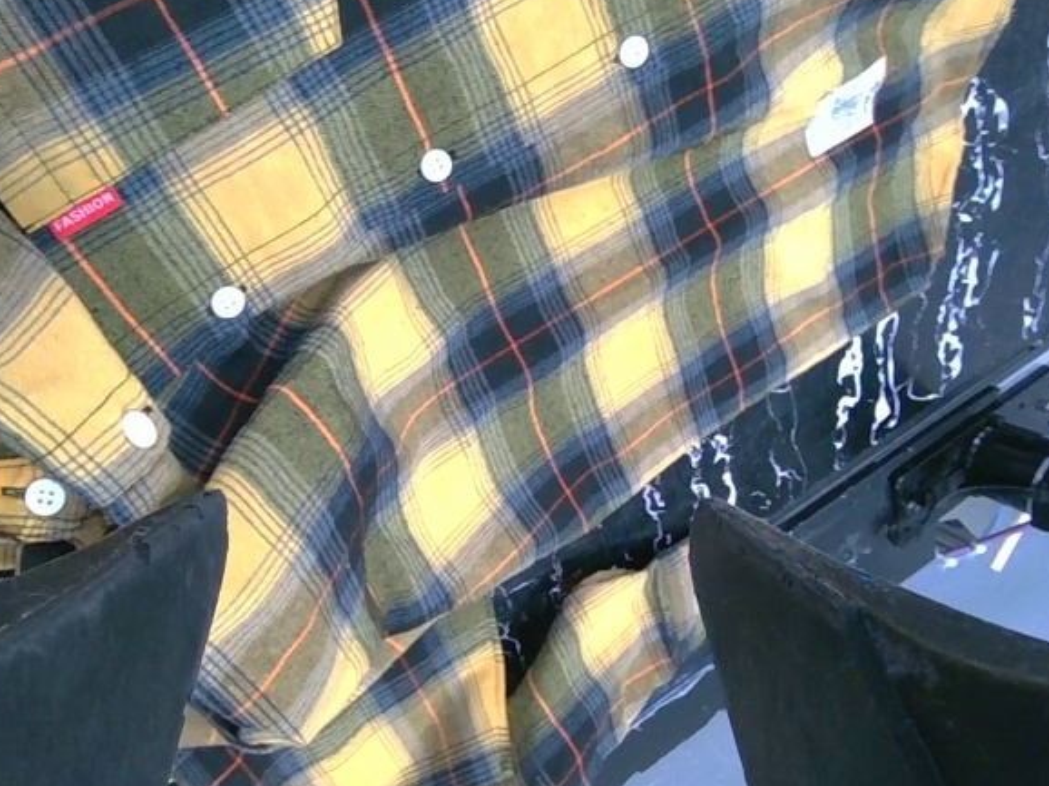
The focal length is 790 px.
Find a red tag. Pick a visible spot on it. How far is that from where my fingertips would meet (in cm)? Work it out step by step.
Where the fingertips would meet: at (454, 509), depth ≈ 14.9 cm
Red tag: at (84, 211), depth ≈ 26.0 cm
Forward = object depth - fingertip depth = 26.0 - 14.9 = 11.1 cm
Right of the fingertips ≈ -12.5 cm
Down from the fingertips ≈ -8.6 cm
Straight-line distance = √(forward² + right² + down²) = √(11.1² + (-12.5)² + (-8.6)²) = 18.8 cm
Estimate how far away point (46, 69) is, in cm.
24.2
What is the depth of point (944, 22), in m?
0.45
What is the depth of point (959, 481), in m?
0.63
